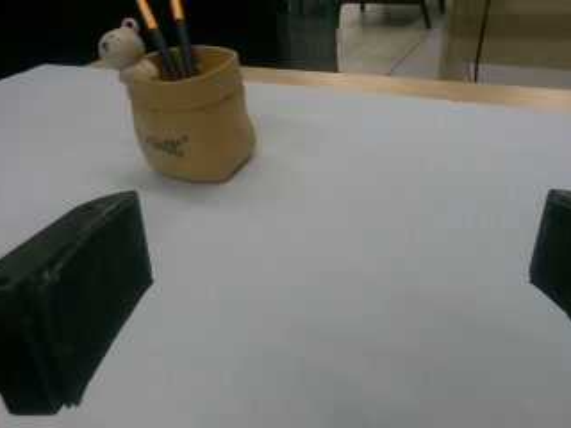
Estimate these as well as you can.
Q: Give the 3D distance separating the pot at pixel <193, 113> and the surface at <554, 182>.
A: 23.1 cm
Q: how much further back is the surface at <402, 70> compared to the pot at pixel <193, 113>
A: 206.9 cm
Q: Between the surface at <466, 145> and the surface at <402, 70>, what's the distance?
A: 227.7 cm
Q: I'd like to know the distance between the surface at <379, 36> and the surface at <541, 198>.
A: 313.6 cm
